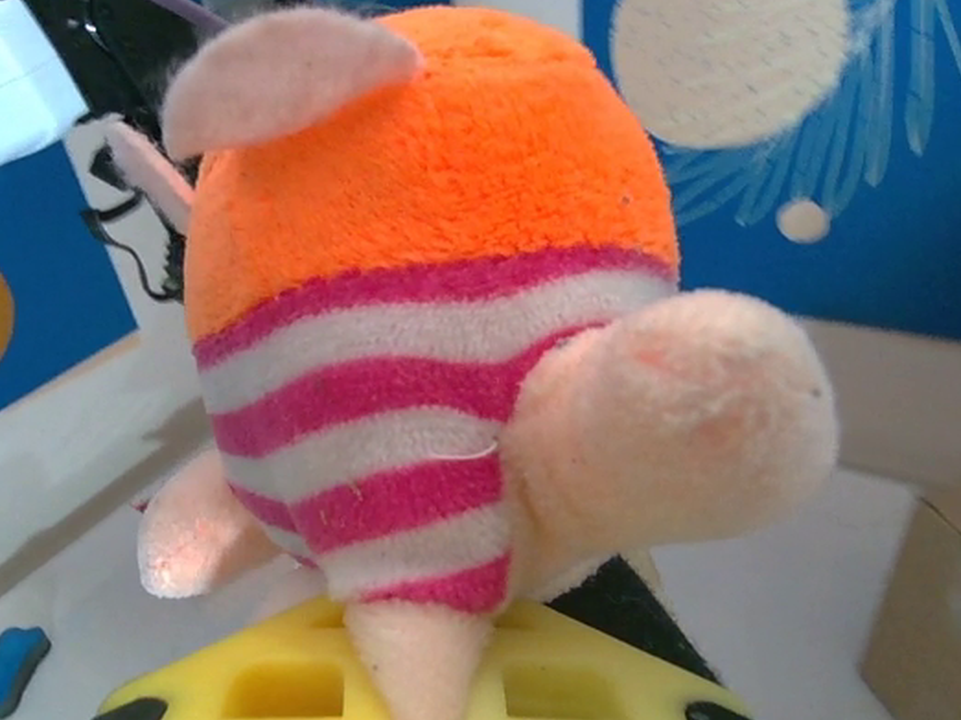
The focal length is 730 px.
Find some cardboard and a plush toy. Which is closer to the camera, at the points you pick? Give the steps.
Cardboard: at (937, 656), depth ≈ 39.8 cm
Plush toy: at (470, 394), depth ≈ 7.3 cm
Compare the depths: 7.3 < 39.8
Answer: plush toy
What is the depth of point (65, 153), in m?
0.68
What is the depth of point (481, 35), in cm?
7.7
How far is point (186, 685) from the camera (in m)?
0.07
